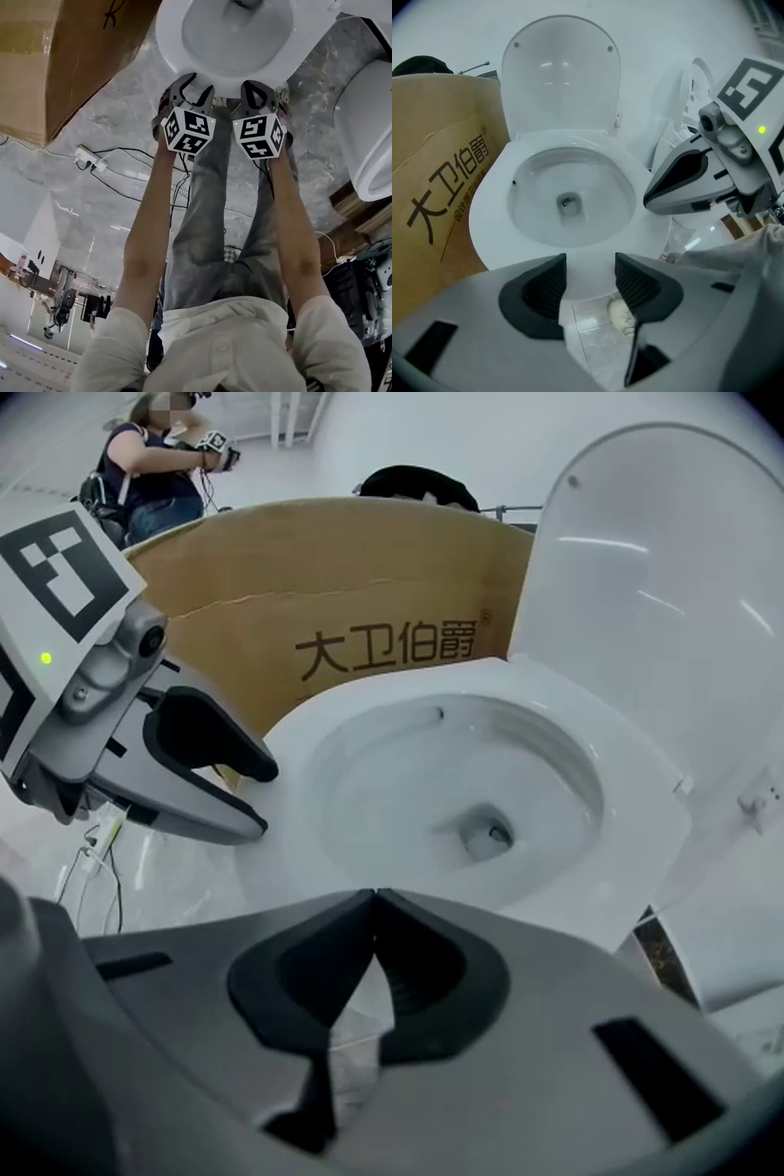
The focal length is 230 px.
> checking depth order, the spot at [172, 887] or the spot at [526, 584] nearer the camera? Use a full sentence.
Comparing the spot at [172, 887] and the spot at [526, 584], the smaller distance from the camera belongs to the spot at [526, 584].
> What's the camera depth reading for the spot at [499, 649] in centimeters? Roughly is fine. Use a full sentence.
The camera is separated from the spot at [499, 649] by 45 centimeters.
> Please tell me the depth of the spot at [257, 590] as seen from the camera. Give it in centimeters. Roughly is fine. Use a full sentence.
The distance from the camera to the spot at [257, 590] is 23 centimeters.
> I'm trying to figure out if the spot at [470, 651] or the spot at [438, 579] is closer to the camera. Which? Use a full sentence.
Comparing the spot at [470, 651] with the spot at [438, 579], the nearer to the camera is the spot at [438, 579].
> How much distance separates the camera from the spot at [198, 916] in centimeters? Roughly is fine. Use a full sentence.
The distance between the lens and the spot at [198, 916] is 41 centimeters.
